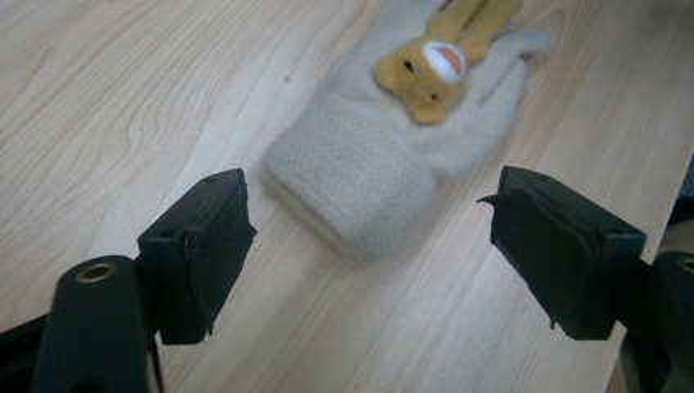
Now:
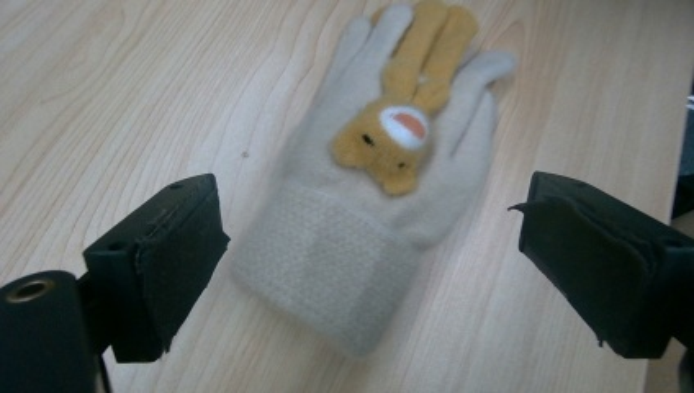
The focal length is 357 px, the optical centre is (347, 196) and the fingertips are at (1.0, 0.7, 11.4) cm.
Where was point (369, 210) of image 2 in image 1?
[398, 131]
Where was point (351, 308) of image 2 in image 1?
[367, 211]
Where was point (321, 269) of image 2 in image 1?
[347, 171]
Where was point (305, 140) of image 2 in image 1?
[350, 61]
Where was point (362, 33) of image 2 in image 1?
out of view
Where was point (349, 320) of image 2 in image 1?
[364, 221]
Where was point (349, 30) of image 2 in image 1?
out of view
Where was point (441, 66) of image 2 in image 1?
[483, 27]
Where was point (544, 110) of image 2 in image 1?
[570, 93]
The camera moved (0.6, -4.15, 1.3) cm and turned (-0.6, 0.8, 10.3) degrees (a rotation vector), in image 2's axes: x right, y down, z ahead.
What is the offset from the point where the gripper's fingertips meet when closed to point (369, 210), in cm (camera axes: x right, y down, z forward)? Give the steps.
In image 1: (398, 131)
Lens distortion: small
With the camera's turn undone = (398, 131) rotated by (0.6, -0.8, -10.3) degrees = (380, 120)
Parallax in y = 120 − 210 = -90 px
Pixels from centre = 120 − 196 = -76 px
Depth = (focal length × move down − pixels from centre × move ahead) ÷ parallax = (357 × (-4.15) − (-76) × 1.3) ÷ (-90) = (-1481.55 − (-98.8)) ÷ (-90) = -1382.75 ÷ (-90) = 15.4 cm
Right of the camera = (x − centre x) × depth ÷ focal length = (369 − 347) × 15.4 ÷ 357 = 0.9 cm
Down from the camera = (y − centre y) × depth ÷ focal length = (210 − 196) × 15.4 ÷ 357 = 0.6 cm
Offset = (right, down, depth) − fingertips = (0.9, 0.6, 15.4) − (1.0, 0.7, 11.4) = (-0.1, -0.1, 4.0) cm
Between the fingers? no
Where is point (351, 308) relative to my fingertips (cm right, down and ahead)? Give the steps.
In image 1: (367, 211)
Lens distortion: small
With the camera's turn undone = (367, 211) rotated by (0.6, -0.8, -10.3) degrees = (364, 204)
Parallax in y = 204 − 308 = -104 px
Pixels from centre = 204 − 196 = 8 px
Depth = (focal length × move down − pixels from centre × move ahead) ÷ parallax = (357 × (-4.15) − 8 × 1.3) ÷ (-104) = (-1481.55 − 10.4) ÷ (-104) = -1491.95 ÷ (-104) = 14.3 cm
Right of the camera = (x − centre x) × depth ÷ focal length = (351 − 347) × 14.3 ÷ 357 = 0.2 cm
Down from the camera = (y − centre y) × depth ÷ focal length = (308 − 196) × 14.3 ÷ 357 = 4.5 cm
Offset = (right, down, depth) − fingertips = (0.2, 4.5, 14.3) − (1.0, 0.7, 11.4) = (-0.8, 3.8, 2.9) cm
Between the fingers? no
